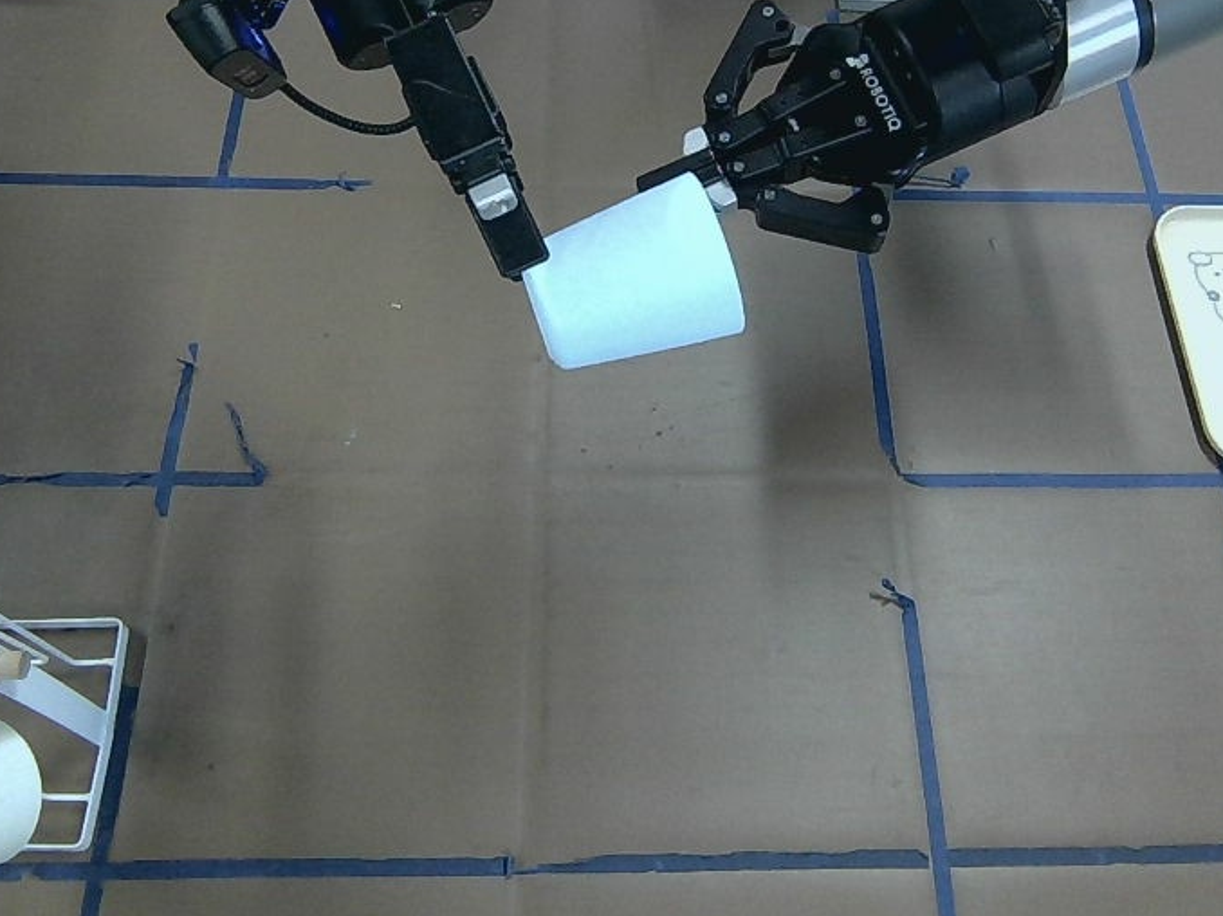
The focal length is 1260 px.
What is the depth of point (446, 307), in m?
0.914
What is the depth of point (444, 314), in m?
0.911
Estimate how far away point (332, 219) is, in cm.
94.8
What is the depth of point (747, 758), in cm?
77.0
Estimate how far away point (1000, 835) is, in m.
0.752
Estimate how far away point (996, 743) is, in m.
0.780
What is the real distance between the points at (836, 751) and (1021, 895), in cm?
13.2
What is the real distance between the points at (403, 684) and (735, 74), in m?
0.443
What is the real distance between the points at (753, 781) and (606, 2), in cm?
63.4
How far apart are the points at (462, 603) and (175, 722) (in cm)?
18.4
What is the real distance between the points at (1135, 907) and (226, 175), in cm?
78.8
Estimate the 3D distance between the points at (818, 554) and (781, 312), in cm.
18.4
